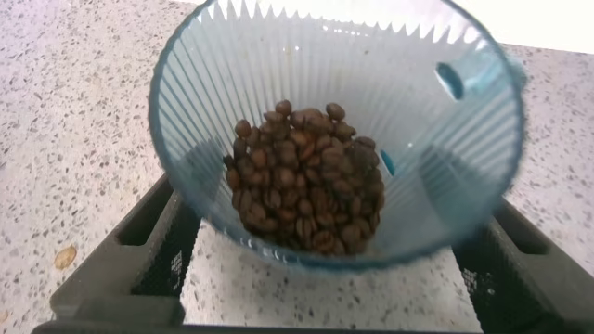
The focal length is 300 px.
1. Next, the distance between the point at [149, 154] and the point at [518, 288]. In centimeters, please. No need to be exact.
roughly 18 centimeters
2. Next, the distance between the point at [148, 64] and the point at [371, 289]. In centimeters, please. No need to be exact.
roughly 21 centimeters
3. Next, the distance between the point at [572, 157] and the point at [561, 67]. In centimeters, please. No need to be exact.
roughly 8 centimeters
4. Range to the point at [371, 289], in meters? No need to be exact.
roughly 0.15 meters
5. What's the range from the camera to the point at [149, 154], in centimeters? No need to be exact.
roughly 18 centimeters
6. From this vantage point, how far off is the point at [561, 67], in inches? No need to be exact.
roughly 9 inches
